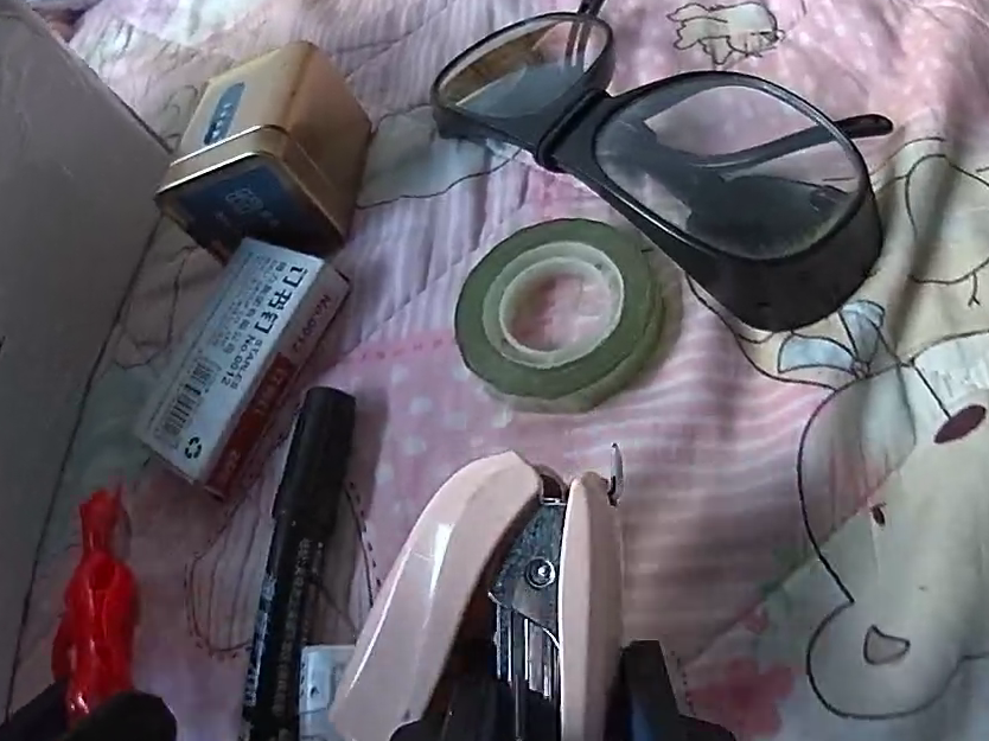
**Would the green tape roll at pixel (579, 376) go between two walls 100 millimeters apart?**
Yep.

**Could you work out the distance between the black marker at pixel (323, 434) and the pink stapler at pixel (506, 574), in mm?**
I'd say 81 millimeters.

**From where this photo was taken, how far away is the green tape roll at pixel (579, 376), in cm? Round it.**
Its depth is about 16 centimeters.

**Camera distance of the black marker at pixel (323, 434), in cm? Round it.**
It's roughly 17 centimeters from the lens.

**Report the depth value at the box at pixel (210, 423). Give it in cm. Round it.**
It's about 18 centimeters away.

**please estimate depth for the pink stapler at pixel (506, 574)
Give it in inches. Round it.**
Looks like 4 inches.

